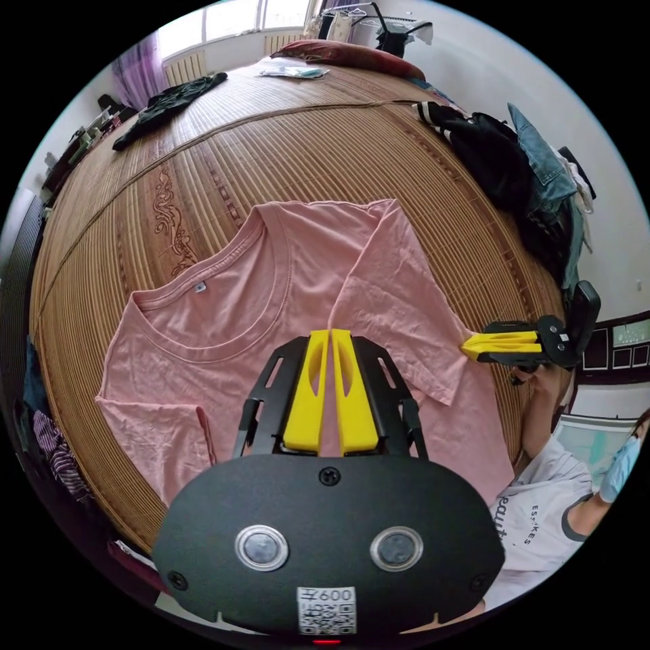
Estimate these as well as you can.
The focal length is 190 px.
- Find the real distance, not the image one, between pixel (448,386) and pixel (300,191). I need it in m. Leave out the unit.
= 0.417
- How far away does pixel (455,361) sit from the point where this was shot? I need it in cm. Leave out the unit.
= 28.2
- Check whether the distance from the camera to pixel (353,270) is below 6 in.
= no
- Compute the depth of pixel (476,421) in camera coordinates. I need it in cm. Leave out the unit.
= 28.9
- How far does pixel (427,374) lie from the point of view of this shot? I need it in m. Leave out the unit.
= 0.272
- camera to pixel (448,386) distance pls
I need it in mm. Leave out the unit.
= 278
